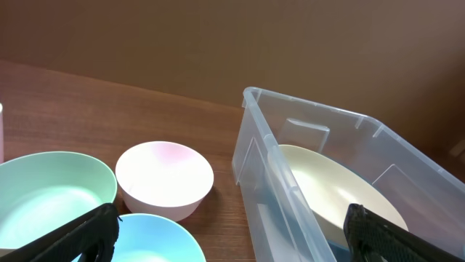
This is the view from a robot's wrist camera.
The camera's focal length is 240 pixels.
<question>What's the approach distance from the fingertips to the pink bowl at (163,172)? Answer in cm.</question>
<answer>21 cm</answer>
<question>To point the jaws dead-on at the light blue bowl at (154,240), how much should they move horizontally and vertically in the gripper frame? Answer in cm.</question>
<answer>left: 8 cm, down: 13 cm</answer>
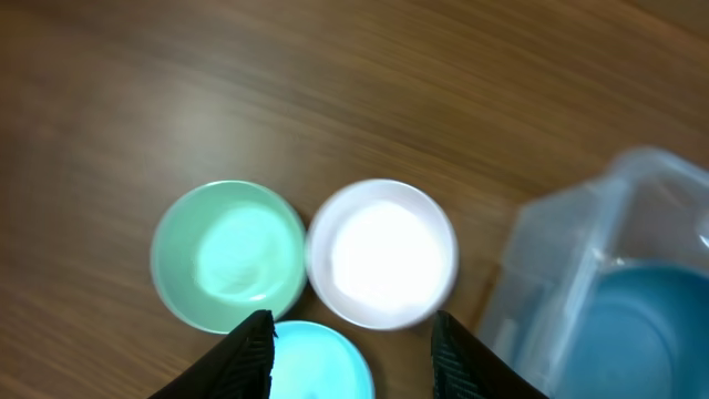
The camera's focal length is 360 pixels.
<question>What's the approach distance from the fingertips to the light blue bowl at (638,358)? Answer in cm.</question>
<answer>15 cm</answer>
<question>To point the jaws dead-on at the light blue bowl at (638,358), how much should they move horizontally and vertically in the gripper frame? Answer in cm.</question>
<answer>right: 25 cm, down: 19 cm</answer>
